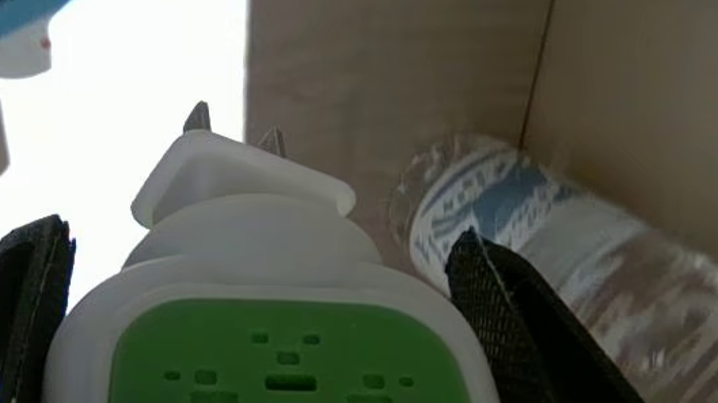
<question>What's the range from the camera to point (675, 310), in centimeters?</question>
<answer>Roughly 29.8 cm.</answer>
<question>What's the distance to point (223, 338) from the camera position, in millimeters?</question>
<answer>Close to 87 mm.</answer>
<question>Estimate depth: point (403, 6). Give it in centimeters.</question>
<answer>Maybe 36.0 cm.</answer>
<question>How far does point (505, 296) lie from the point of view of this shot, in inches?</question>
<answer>Roughly 4.3 in.</answer>
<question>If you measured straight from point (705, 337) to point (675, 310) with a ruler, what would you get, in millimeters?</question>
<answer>Somewhere around 12 mm.</answer>
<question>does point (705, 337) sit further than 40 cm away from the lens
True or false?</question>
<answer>False</answer>
